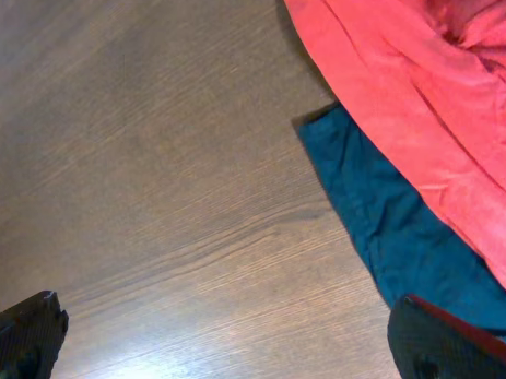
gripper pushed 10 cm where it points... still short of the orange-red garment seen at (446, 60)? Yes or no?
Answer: Yes
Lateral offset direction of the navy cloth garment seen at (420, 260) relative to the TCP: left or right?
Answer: Right
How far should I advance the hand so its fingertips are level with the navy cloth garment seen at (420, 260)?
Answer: 18.4 cm
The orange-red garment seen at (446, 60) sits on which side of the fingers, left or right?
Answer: Right
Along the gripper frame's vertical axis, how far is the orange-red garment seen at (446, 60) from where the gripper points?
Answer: 4.4 cm up
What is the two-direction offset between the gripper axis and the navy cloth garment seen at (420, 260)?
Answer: 17.0 cm right / 12.1 cm down
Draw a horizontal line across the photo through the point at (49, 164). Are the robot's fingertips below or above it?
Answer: Below
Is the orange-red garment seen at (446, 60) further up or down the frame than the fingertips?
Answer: Up
